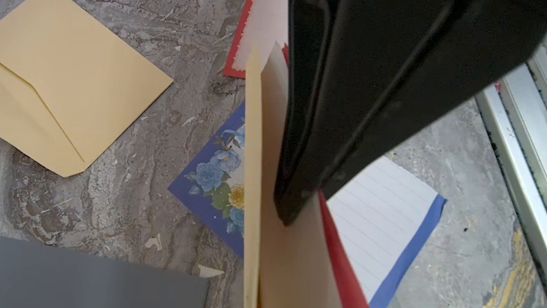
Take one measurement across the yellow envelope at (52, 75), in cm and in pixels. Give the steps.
True size: about 14.5 cm
Endpoints: (3, 138), (96, 20)
Size in the image = sqrt((96 - 3)^2 + (138 - 20)^2) = 150 px
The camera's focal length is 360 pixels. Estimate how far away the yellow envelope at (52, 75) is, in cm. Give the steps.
Depth = focal length * true size / size in the image = 360 * 14.5 / 150 = 34.8 cm
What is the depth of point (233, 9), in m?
0.35
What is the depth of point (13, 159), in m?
0.32
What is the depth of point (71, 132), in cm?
32.0
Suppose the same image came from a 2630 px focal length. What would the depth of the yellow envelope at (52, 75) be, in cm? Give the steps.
Depth = focal length * true size / size in the image = 2630 * 14.5 / 150 = 254.2 cm
